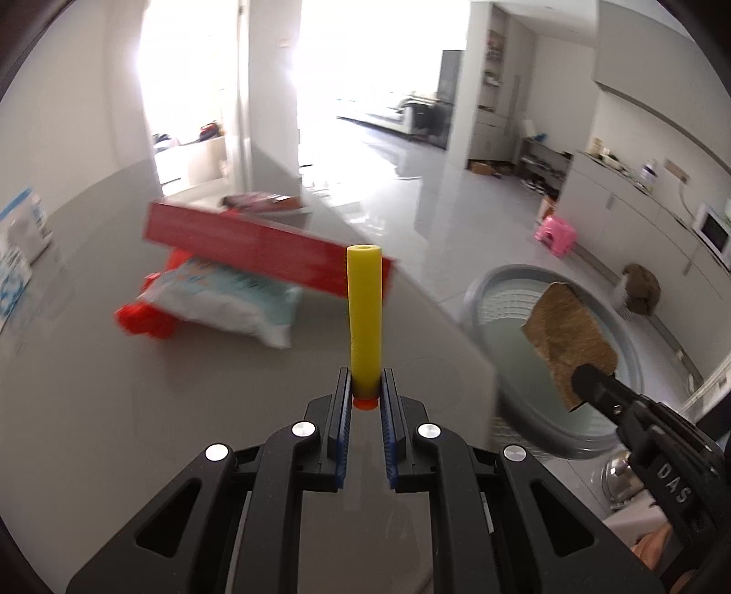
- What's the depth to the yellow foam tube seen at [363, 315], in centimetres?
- 10.2 centimetres from the camera.
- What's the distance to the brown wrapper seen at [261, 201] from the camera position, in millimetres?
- Its depth is about 321 millimetres.
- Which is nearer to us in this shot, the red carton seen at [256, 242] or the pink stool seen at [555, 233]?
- That's the red carton.
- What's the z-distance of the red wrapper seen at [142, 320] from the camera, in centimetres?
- It's about 15.1 centimetres away.
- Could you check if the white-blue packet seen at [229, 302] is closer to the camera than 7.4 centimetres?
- no
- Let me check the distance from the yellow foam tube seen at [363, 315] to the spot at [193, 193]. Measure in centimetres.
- About 48.6 centimetres.
